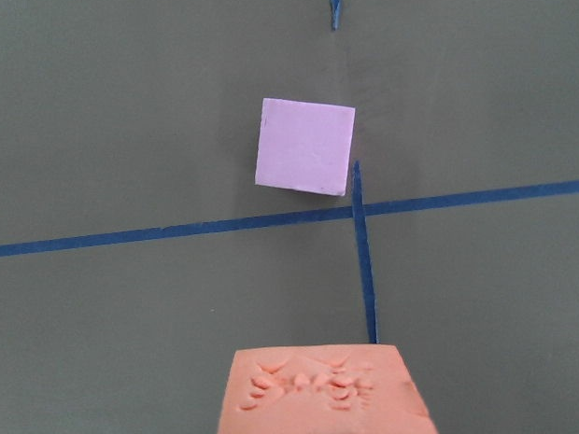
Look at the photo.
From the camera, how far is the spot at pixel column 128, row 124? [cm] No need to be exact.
That's 36 centimetres.
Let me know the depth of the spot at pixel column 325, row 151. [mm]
Somewhere near 293 millimetres.
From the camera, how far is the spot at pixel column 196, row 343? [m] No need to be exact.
Approximately 0.38 metres.
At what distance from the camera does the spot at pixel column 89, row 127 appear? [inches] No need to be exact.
Looks like 14 inches.
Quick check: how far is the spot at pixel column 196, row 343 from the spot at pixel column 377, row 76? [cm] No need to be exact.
About 27 centimetres apart.
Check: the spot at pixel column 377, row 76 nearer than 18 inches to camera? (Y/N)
Y
